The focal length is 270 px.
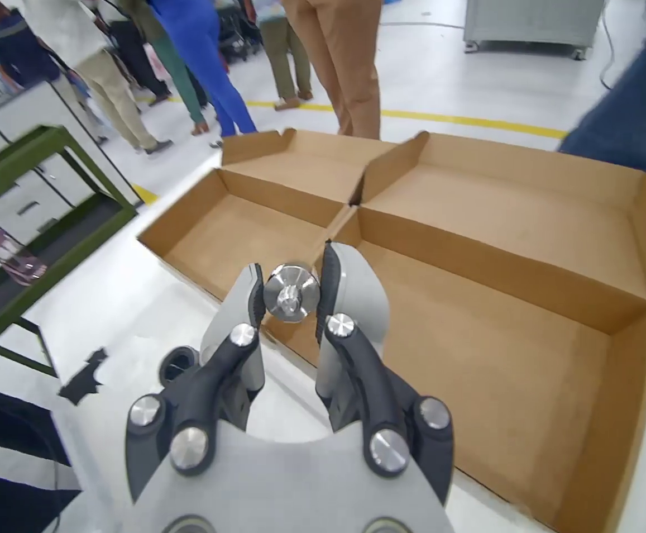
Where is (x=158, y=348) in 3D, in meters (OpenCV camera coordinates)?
(-0.220, 0.110, 0.333)

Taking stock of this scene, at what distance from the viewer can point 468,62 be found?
2.184m

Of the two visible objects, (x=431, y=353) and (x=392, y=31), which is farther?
(x=392, y=31)

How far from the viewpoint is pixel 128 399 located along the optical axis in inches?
12.78

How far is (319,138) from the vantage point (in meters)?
0.620

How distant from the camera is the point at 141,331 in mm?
305

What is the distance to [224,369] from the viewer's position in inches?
3.01

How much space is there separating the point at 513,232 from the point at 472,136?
1.560 meters

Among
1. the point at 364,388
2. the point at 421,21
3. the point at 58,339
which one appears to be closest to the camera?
the point at 364,388

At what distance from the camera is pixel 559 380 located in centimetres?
26.9

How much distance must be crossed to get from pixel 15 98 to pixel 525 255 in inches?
83.81

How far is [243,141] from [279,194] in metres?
0.185

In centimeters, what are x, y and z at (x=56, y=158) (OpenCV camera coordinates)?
(-153.9, -62.2, 133.0)

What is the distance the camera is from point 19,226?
4.269 ft

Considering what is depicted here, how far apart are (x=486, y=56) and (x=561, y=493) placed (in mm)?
3040

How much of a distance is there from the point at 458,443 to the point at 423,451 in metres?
0.249

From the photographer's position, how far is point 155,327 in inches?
12.54

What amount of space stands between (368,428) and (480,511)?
27.6 centimetres

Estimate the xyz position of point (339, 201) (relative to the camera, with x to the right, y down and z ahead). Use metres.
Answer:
(0.020, -0.093, 0.388)

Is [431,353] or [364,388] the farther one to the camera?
[431,353]

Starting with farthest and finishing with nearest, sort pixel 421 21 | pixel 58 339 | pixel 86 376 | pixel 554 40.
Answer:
pixel 421 21, pixel 554 40, pixel 58 339, pixel 86 376

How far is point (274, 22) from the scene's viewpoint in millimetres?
1776

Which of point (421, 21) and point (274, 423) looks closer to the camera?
point (274, 423)
